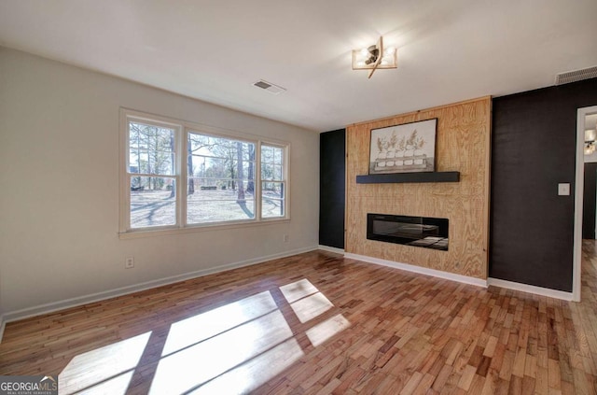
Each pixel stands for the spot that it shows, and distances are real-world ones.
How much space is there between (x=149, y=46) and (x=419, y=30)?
93.3 inches

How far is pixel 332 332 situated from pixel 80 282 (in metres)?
2.75

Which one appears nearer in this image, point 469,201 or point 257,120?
point 469,201

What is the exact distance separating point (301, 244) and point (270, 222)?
99 centimetres

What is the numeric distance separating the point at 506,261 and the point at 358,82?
3098mm

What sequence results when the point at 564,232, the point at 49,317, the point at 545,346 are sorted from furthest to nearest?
1. the point at 564,232
2. the point at 49,317
3. the point at 545,346

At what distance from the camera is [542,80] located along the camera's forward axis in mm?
2916

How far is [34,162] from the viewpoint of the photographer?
2.48 metres

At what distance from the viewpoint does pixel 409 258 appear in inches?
164

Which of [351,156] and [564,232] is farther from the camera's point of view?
[351,156]

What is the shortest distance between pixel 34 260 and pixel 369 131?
4.86 m

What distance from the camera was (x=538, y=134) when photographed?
125 inches

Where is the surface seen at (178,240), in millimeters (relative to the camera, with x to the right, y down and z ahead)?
(-1669, 598, 3482)

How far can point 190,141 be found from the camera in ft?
11.9

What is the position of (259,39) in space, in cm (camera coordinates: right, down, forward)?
(-34, -138, 219)

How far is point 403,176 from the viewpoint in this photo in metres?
4.05

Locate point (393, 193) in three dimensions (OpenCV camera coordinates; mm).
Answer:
(1649, -65, 4355)

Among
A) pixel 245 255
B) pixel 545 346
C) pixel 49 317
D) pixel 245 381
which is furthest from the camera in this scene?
pixel 245 255

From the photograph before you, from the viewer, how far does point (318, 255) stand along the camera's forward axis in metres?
5.04

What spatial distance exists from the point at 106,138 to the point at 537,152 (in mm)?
5258

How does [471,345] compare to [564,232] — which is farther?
[564,232]

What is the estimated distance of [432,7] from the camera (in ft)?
5.85

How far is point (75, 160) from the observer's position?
2.69m
